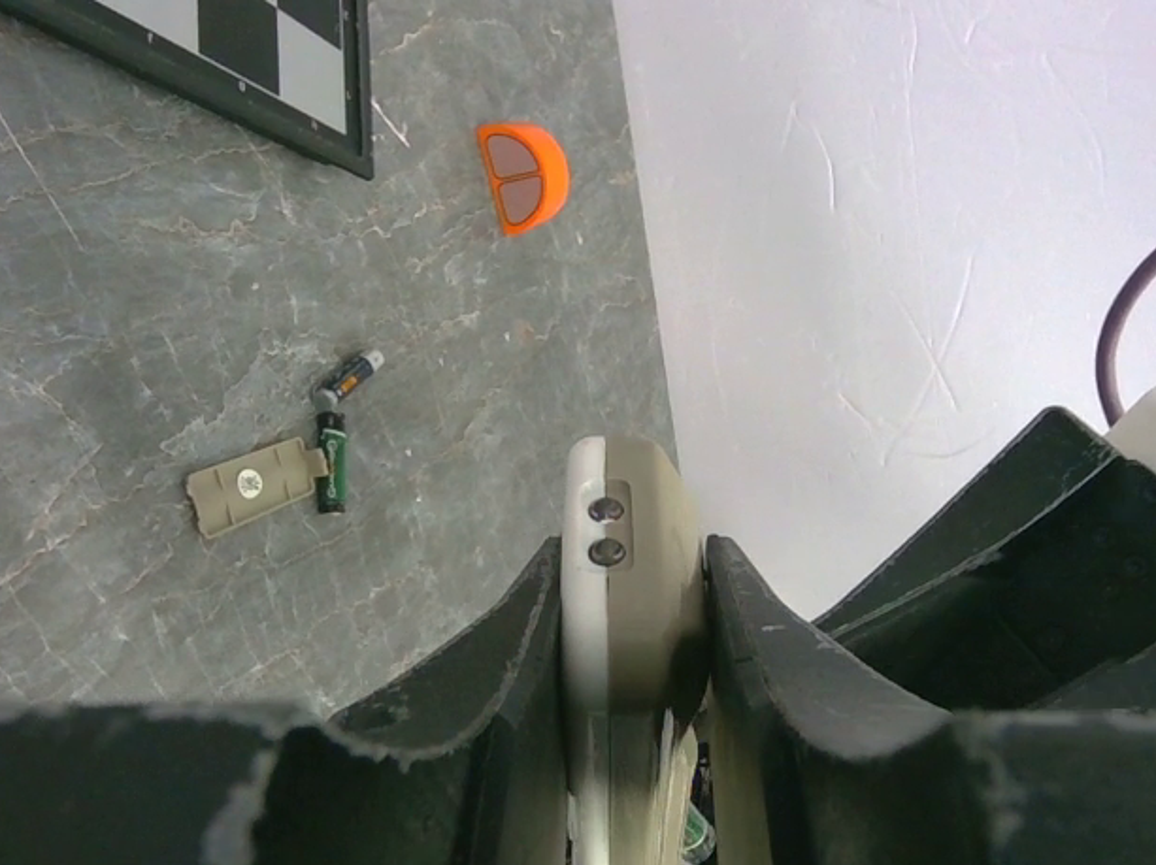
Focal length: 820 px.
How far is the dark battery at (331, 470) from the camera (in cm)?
34.9
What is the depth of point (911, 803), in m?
0.041
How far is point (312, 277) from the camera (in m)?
0.345
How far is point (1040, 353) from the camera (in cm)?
69.0
